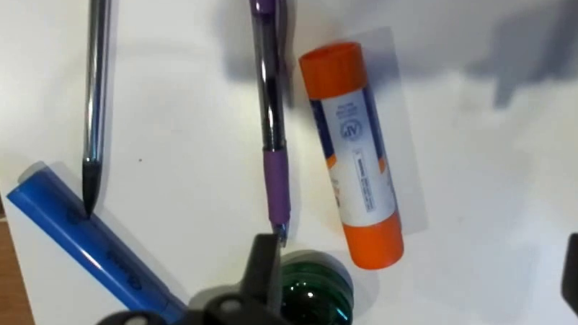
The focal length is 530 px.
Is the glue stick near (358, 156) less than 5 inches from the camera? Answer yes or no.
no
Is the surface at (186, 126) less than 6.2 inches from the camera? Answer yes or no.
no
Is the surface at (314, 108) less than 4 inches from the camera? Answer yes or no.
no
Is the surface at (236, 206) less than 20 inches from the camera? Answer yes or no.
yes
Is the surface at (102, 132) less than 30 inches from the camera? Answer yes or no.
yes
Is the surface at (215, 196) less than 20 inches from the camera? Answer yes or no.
yes
